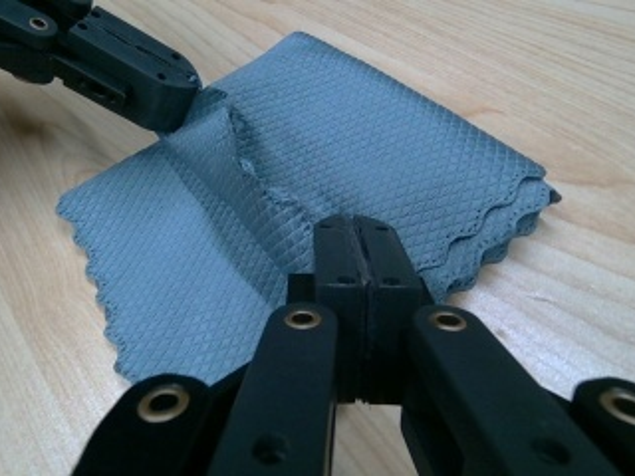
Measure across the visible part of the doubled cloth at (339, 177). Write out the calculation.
Physical size ≈ 13.1 cm
Endpoints: (87, 271), (476, 127)
Size in pixels = √((476 − 87)² + (271 − 127)²) = 415 px
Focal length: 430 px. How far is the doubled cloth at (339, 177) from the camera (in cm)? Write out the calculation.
Distance = focal length × physical size / size in pixels = 430 × 13.1 / 415 = 13.6 cm
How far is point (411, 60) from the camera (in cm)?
18.4
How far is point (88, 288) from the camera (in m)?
0.145
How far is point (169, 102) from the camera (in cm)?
14.5
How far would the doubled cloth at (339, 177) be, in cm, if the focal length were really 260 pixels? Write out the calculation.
Distance = focal length × physical size / size in pixels = 260 × 13.1 / 415 = 8.2 cm
